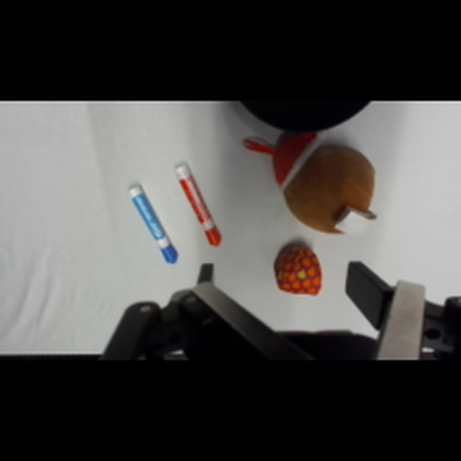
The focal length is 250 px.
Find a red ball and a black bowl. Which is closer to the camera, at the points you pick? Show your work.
Red ball: pixel (299, 268), depth: about 33.2 cm
Black bowl: pixel (299, 114), depth: about 28.8 cm
Compare the depths: 28.8 < 33.2
Closer: black bowl
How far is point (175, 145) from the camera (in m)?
0.327
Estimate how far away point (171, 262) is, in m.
0.376
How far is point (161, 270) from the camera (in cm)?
39.4
